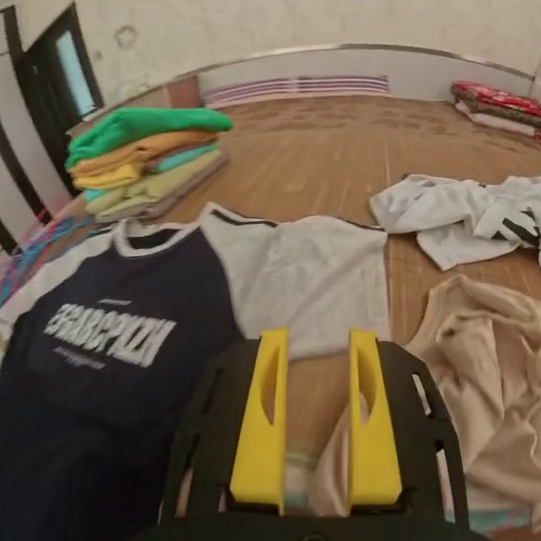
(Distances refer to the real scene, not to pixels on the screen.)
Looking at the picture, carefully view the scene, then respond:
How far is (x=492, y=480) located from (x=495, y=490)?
0.033 metres

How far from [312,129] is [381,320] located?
0.894m

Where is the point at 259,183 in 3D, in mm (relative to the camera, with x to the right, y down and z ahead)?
(-29, -204, 624)

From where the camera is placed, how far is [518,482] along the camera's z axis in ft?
0.334

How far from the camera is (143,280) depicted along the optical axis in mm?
412

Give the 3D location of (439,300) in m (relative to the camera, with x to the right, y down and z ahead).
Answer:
(0.201, 0.028, 0.277)

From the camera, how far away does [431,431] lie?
0.057 m

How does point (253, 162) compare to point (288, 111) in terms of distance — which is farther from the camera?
point (288, 111)

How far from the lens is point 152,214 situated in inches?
23.09

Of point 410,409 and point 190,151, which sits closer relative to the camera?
point 410,409

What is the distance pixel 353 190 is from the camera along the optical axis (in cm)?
52.8

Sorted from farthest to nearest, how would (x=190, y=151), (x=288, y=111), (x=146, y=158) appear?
(x=288, y=111) → (x=190, y=151) → (x=146, y=158)

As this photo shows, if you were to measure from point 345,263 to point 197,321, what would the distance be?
194mm

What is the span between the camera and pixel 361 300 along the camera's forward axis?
296mm

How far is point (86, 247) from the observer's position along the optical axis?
0.546m

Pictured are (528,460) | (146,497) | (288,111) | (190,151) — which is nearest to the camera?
(528,460)

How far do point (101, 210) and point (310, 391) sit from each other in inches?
27.01

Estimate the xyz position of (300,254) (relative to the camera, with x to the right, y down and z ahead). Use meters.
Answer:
(0.036, -0.020, 0.327)

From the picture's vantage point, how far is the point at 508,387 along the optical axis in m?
0.143

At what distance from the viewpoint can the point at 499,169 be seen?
572 millimetres

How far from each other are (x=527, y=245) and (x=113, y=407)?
2.051ft

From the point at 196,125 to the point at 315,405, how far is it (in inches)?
24.26

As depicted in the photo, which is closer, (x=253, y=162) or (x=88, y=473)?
(x=88, y=473)
